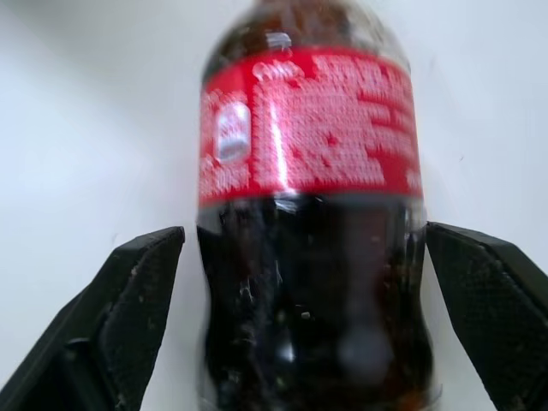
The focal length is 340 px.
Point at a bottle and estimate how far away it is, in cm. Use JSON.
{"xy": [311, 214], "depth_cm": 7.0}
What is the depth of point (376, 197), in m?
0.074
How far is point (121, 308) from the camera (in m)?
0.064
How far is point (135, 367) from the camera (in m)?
0.069
